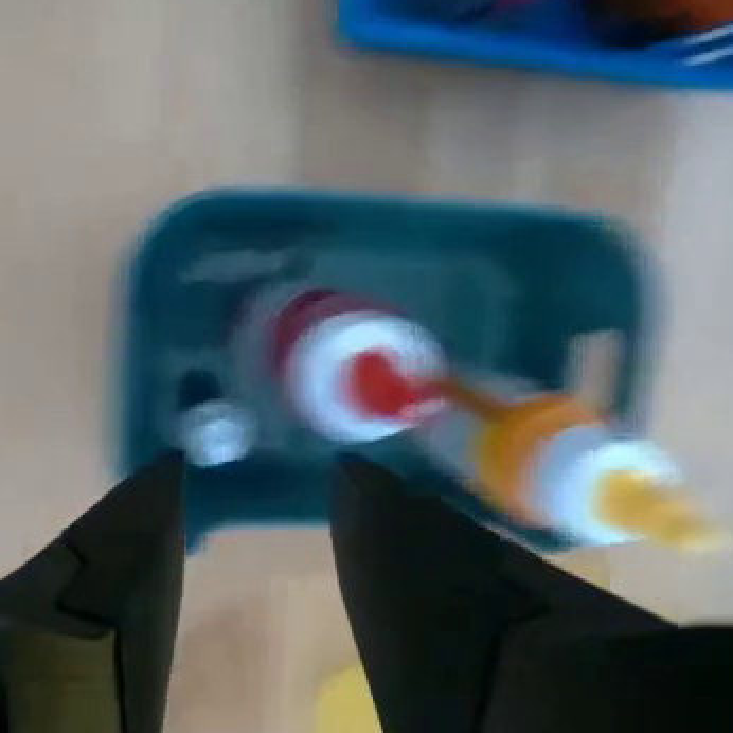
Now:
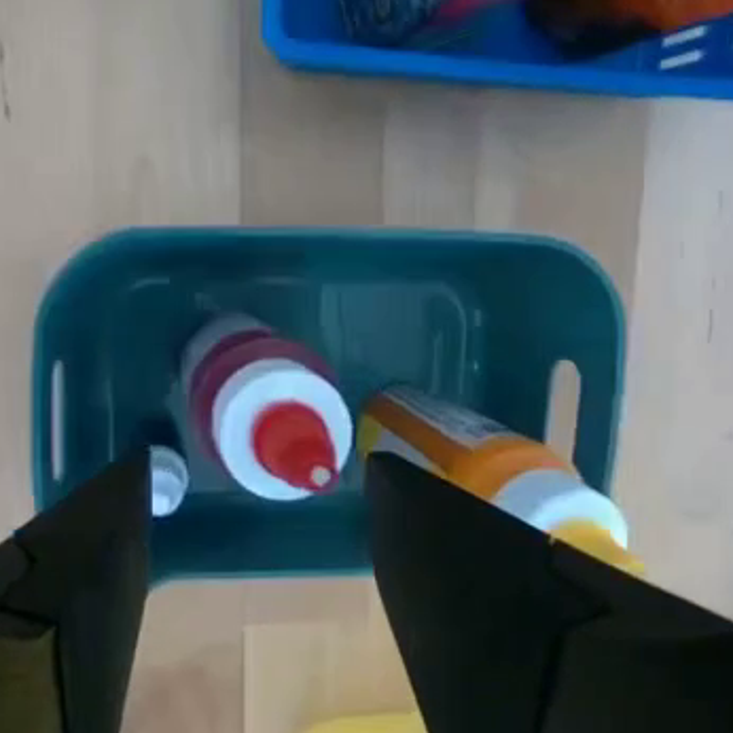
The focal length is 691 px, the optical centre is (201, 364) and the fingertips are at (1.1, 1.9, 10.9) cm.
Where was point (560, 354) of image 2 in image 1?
[593, 324]
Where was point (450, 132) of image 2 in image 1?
[490, 116]
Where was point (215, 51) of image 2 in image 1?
[277, 30]
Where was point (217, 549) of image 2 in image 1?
[266, 500]
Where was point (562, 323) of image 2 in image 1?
[595, 295]
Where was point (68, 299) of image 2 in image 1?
[153, 254]
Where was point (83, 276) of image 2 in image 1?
[167, 233]
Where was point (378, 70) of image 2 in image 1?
[441, 52]
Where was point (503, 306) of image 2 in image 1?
[536, 279]
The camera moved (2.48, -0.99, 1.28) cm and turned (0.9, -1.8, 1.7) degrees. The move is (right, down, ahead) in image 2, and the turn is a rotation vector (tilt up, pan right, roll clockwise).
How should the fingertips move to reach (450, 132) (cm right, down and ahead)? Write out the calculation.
In image 1: (490, 116)
Lens distortion: small
Without the rotation = (490, 116) rotated by (-0.9, 1.8, -1.7) degrees = (507, 116)
Disparity in x = 507 − 450 = 57 px
Pixels from centre = 507 − 201 = 306 px
Depth = (focal length × move right − pixels from centre × move ahead) ÷ disparity = (691 × 2.48 − 306 × 1.28) ÷ 57 = (1713.68 − 391.68) ÷ 57 = 1322 ÷ 57 = 23.2 cm
Right of the camera = (x − centre x) × depth ÷ focal length = (450 − 201) × 23.2 ÷ 691 = 8.4 cm
Down from the camera = (y − centre y) × depth ÷ focal length = (132 − 364) × 23.2 ÷ 691 = -7.8 cm
Offset = (right, down, depth) − fingertips = (8.4, -7.8, 23.2) − (1.1, 1.9, 10.9) = (7.3, -9.7, 12.3) cm
Is that point where the fingertips would close? no
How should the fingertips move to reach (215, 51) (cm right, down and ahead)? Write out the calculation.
In image 1: (277, 30)
Lens distortion: small
Without the rotation = (277, 30) rotated by (-0.9, 1.8, -1.7) degrees = (289, 40)
Disparity in x = 289 − 215 = 74 px
Pixels from centre = 289 − 201 = 88 px
Depth = (focal length × move right − pixels from centre × move ahead) ÷ disparity = (691 × 2.48 − 88 × 1.28) ÷ 74 = (1713.68 − 112.64) ÷ 74 = 1601.04 ÷ 74 = 21.6 cm
Right of the camera = (x − centre x) × depth ÷ focal length = (215 − 201) × 21.6 ÷ 691 = 0.4 cm
Down from the camera = (y − centre y) × depth ÷ focal length = (51 − 364) × 21.6 ÷ 691 = -9.8 cm
Offset = (right, down, depth) − fingertips = (0.4, -9.8, 21.6) − (1.1, 1.9, 10.9) = (-0.7, -11.7, 10.7) cm
Is that point where the fingertips would close? no
